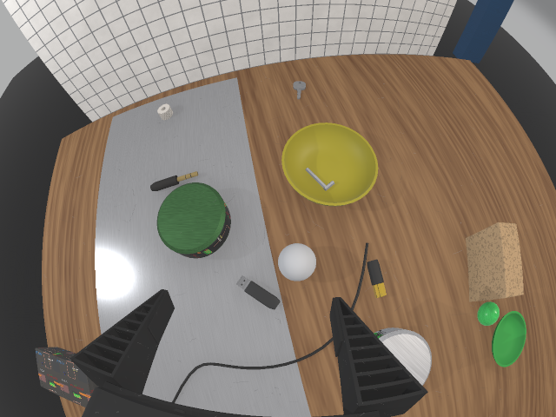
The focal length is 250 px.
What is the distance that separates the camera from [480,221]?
27.3 cm

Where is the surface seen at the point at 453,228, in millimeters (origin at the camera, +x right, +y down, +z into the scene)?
(236, 28, 273)

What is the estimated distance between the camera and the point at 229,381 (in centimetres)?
22.3

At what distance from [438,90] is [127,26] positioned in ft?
2.083

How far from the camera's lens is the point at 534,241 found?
25.1cm

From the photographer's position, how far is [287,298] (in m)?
0.257

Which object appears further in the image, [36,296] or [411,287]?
[36,296]

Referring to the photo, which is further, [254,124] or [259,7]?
[259,7]

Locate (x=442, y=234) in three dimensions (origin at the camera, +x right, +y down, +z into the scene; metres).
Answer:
(0.216, 0.034, 0.271)

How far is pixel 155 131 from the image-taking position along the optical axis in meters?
0.353

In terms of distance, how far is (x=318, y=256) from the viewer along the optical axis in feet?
0.892

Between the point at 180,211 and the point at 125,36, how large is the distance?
1.400 feet

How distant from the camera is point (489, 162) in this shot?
30.8 cm

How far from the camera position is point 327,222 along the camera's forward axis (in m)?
0.286

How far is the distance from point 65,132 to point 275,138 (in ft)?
6.591

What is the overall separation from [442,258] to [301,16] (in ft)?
1.774

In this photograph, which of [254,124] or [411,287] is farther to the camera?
[254,124]
